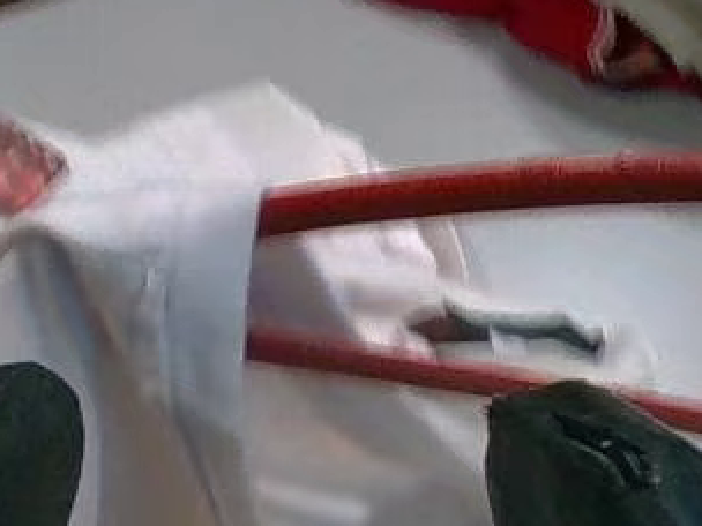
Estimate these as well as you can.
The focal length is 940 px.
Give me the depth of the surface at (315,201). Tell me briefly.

4.8 inches or so.

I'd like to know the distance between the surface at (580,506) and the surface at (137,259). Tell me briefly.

About 2.4 inches, straight-line.

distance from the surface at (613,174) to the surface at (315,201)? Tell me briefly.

Best guess: 1.4 inches.

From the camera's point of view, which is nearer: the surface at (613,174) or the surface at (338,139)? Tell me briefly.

Looks like the surface at (613,174).

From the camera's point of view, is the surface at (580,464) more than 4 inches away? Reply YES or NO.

NO.

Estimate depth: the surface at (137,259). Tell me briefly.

The surface at (137,259) sits about 4.5 inches away.

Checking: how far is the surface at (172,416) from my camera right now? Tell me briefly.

Maybe 4.5 inches.

